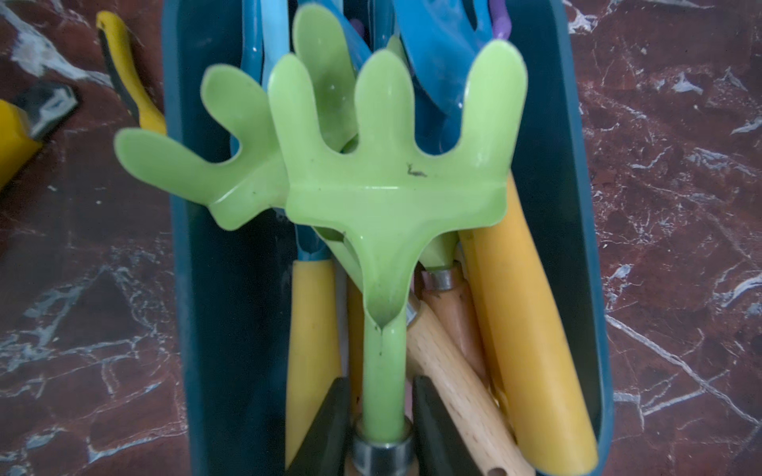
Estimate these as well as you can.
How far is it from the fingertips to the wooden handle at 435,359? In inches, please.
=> 0.9 in, roughly.
